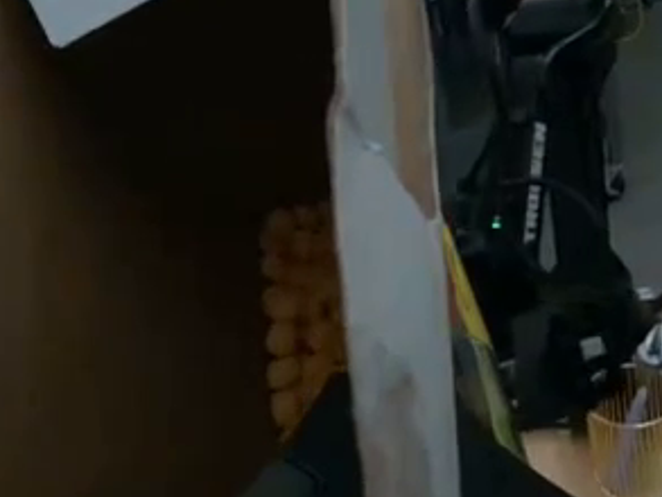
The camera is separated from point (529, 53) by 59.7 centimeters.
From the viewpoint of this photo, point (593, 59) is 57.8 centimeters away.
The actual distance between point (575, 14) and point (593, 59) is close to 4.0 centimeters.
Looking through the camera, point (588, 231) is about 61.3 centimeters away.
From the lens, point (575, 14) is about 58.5 centimeters away.
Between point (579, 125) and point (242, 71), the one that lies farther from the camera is point (579, 125).
